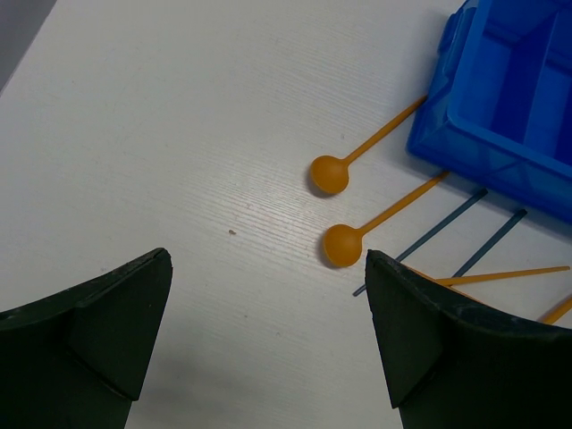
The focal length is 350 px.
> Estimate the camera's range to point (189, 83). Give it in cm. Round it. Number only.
36
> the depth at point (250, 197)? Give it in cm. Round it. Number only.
35
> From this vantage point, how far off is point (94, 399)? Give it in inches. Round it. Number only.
4
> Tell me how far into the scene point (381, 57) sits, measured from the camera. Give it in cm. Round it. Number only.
39
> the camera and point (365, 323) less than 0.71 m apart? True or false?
true
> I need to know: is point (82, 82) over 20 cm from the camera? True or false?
true
